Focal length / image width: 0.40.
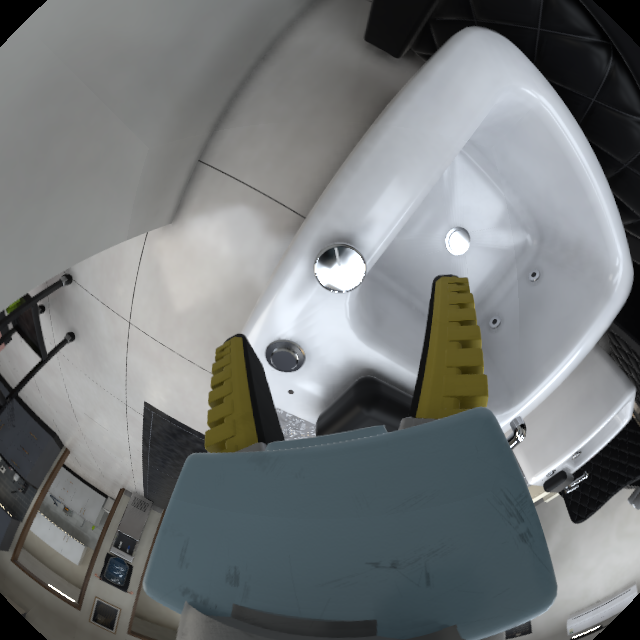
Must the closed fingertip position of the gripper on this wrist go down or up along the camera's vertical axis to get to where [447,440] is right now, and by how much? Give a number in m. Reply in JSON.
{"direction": "down", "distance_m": 0.019}

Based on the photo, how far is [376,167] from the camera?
0.188m

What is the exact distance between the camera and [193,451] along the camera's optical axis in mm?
1180

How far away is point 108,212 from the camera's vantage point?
1.014ft

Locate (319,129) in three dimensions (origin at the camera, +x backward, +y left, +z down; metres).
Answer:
(-0.462, 0.001, -0.432)

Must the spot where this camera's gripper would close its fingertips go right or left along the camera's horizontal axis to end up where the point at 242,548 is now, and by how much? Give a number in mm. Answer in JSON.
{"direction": "left", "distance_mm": 26}

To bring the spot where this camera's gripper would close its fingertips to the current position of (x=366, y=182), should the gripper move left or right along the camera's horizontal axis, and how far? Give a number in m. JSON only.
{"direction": "right", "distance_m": 0.029}

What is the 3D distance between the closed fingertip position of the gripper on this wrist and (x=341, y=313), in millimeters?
122

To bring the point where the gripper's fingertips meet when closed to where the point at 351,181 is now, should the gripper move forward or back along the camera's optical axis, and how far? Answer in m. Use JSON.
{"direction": "forward", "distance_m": 0.056}

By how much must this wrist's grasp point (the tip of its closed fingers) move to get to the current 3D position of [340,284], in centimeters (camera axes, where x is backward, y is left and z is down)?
(-8.7, -0.7, -3.6)

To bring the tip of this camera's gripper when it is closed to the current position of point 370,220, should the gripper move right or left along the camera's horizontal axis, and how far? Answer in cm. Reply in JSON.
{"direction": "right", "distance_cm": 3.4}

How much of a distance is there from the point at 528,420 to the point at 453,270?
32.81 inches

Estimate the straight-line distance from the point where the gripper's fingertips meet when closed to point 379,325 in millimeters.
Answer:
187

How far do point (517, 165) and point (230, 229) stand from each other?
2.095ft

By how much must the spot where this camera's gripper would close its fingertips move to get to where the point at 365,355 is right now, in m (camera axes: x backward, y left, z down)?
(-0.147, -0.041, 0.037)

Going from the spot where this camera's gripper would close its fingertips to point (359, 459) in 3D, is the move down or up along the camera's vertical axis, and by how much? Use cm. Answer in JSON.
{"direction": "down", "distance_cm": 2.3}

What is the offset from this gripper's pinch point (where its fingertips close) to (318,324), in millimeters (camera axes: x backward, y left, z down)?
(-129, 13, 1)

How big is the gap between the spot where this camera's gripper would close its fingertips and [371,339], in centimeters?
15.1

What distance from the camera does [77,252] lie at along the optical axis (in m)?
0.277

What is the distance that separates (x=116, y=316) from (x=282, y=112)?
0.883 metres
